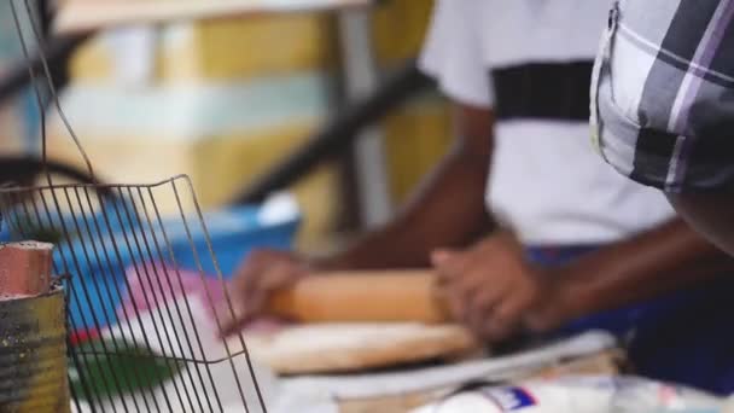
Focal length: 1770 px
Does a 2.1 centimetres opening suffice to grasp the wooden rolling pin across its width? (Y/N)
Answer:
N
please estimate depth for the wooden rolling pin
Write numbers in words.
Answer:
One hundred seventy-four centimetres
